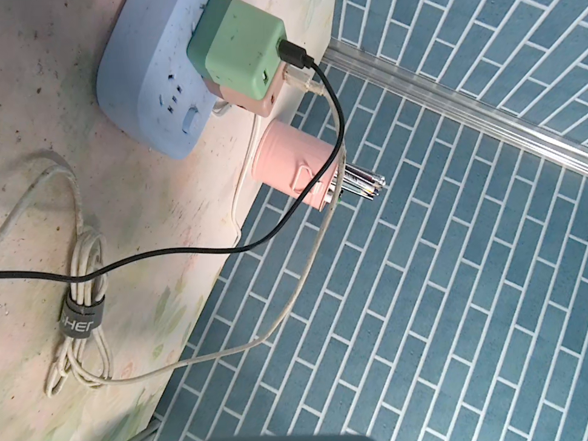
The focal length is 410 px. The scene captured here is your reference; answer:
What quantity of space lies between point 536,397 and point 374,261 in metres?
0.335

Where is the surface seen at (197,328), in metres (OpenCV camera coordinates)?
(-0.169, 0.177, 0.701)

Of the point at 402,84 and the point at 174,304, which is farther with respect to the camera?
the point at 402,84

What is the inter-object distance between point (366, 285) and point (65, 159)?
1.866ft

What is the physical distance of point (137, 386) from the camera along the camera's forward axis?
493 mm

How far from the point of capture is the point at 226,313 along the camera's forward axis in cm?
70.4

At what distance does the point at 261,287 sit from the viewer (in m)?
0.713

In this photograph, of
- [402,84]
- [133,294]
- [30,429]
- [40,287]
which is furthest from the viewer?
[402,84]

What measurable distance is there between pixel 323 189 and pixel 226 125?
18.4 cm

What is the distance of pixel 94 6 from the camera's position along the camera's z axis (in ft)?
0.650

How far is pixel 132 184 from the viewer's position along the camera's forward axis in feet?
0.963

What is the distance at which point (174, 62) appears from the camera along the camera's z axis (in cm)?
22.7

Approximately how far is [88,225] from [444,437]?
0.640 m

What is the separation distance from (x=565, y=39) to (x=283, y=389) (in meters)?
0.645

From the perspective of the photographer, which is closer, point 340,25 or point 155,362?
point 155,362

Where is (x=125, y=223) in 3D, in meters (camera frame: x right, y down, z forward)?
(-0.129, 0.003, 0.309)

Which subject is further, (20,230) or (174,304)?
(174,304)

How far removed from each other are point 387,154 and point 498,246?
0.249 m

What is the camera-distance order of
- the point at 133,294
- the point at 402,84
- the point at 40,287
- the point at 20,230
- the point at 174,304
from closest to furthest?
the point at 20,230 → the point at 40,287 → the point at 133,294 → the point at 174,304 → the point at 402,84

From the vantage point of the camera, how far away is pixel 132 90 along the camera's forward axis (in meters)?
0.212

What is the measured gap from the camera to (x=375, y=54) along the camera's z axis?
773 millimetres

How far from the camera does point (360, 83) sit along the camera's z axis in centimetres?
78.7

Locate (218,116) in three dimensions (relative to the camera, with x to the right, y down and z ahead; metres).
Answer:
(-0.074, -0.092, 0.395)
